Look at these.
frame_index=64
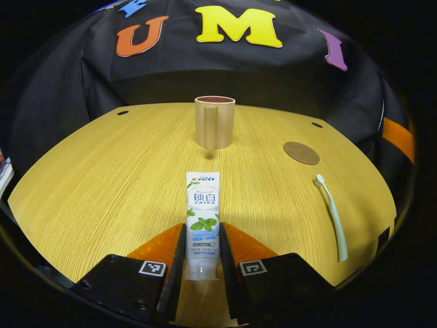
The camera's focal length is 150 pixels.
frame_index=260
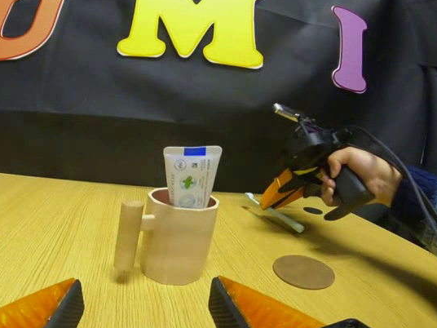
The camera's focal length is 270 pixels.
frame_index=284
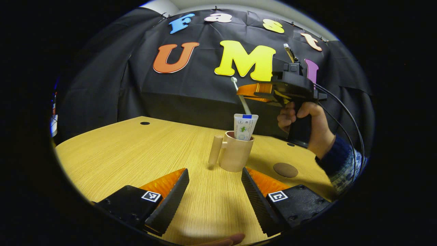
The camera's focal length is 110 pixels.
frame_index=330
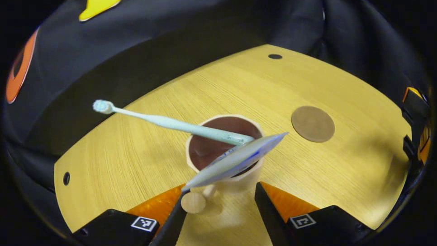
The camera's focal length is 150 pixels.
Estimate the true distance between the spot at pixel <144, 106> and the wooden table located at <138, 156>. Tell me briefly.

Just about 7.0 in.

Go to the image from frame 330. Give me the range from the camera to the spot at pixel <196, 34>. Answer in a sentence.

It's roughly 12.8 in from the lens.

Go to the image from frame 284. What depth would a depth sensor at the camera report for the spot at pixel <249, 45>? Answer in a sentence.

It's about 17.3 in away.

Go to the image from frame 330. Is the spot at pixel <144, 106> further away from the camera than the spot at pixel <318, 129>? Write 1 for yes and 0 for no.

1

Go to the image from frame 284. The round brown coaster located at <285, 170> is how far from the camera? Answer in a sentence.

I'd estimate 10.0 in.

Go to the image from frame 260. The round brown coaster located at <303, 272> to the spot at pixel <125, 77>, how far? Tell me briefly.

Around 19.8 in, point to point.

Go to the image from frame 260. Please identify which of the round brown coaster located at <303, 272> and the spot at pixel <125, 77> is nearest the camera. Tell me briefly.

Closer: the round brown coaster located at <303, 272>

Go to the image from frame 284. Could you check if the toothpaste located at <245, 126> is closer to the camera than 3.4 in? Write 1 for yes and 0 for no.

0

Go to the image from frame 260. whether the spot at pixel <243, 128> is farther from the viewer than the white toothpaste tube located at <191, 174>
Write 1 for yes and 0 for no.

1

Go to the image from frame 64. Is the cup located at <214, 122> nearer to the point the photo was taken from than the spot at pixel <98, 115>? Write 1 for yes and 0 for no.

1

